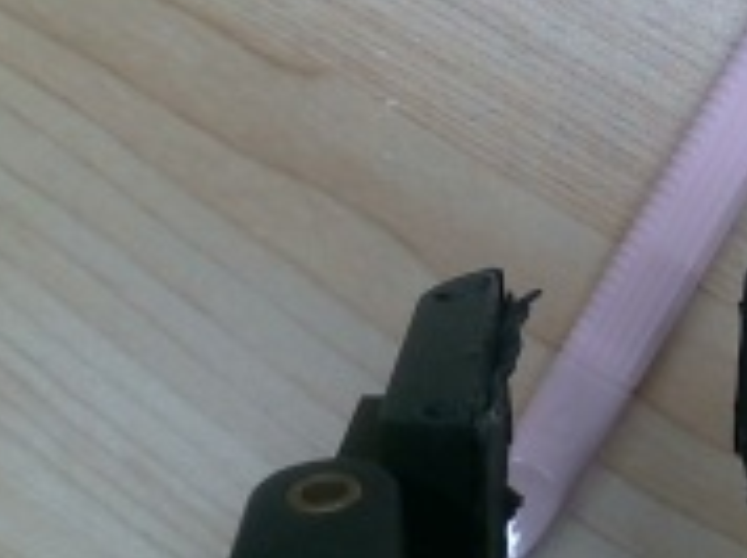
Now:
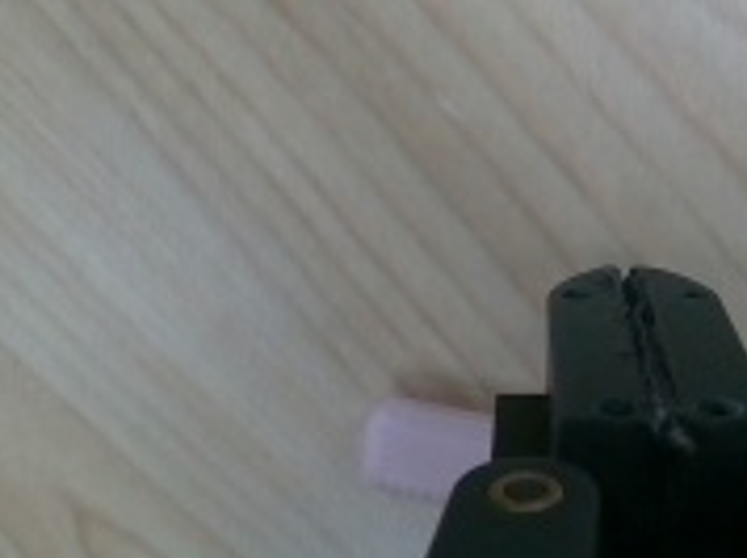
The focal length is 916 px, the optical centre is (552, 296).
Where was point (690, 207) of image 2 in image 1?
[281, 306]
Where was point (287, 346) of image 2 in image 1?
[34, 481]
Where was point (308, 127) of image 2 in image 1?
[10, 314]
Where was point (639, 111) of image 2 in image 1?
[229, 245]
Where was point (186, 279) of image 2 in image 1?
out of view
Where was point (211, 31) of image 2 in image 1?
out of view
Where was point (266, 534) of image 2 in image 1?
out of view
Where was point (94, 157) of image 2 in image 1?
out of view
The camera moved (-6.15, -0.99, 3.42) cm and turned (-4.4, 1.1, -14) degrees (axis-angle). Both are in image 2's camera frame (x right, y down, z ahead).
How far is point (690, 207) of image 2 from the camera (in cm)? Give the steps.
Same point in image 1: (281, 306)
Lens distortion: small
Without the rotation = (281, 306) rotated by (4.4, -1.1, 14) degrees = (275, 167)
Disparity in x = 275 − 690 = -415 px
Pixels from centre = 275 − 552 = -277 px
Depth = (focal length × move right − pixels from centre × move ahead) ÷ disparity = (916 × (-6.15) − (-277) × 3.42) ÷ (-415) = (-5633.4 − (-947.34)) ÷ (-415) = -4686.06 ÷ (-415) = 11.3 cm
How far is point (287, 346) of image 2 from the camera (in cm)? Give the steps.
Same point in image 1: (34, 481)
Lens distortion: small
Without the rotation = (34, 481) rotated by (4.4, -1.1, 14) degrees = (-7, 278)
Disparity in x = -7 − 287 = -294 px
Pixels from centre = -7 − 552 = -559 px
Depth = (focal length × move right − pixels from centre × move ahead) ÷ disparity = (916 × (-6.15) − (-559) × 3.42) ÷ (-294) = (-5633.4 − (-1911.78)) ÷ (-294) = -3721.62 ÷ (-294) = 12.7 cm
